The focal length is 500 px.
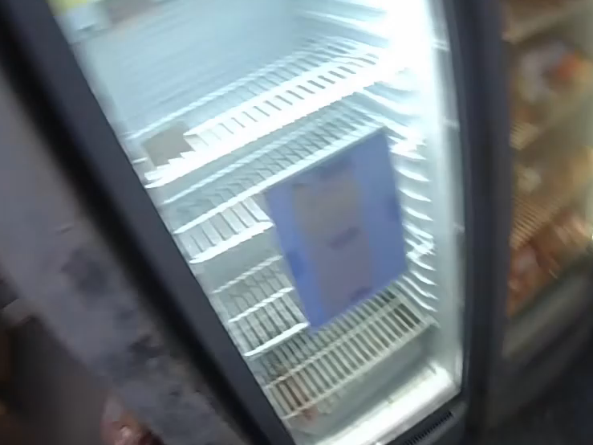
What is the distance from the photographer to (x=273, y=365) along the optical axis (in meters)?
1.242

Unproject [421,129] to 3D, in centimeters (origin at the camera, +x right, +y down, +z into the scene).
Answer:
(21.7, -16.0, 82.6)

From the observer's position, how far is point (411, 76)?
75.6 cm

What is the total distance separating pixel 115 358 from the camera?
61.8 centimetres

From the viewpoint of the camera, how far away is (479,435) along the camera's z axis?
139.5 cm

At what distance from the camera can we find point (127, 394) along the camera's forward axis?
695 millimetres

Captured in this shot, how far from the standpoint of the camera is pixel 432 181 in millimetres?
914

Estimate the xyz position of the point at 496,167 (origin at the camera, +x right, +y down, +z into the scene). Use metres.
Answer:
(0.352, -0.097, 0.815)

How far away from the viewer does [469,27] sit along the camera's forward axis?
65.2 centimetres

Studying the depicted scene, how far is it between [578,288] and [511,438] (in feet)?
1.715

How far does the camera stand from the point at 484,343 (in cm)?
118.4

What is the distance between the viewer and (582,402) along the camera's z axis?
1401mm

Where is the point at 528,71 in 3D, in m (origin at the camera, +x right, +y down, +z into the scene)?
(0.407, -0.264, 0.768)
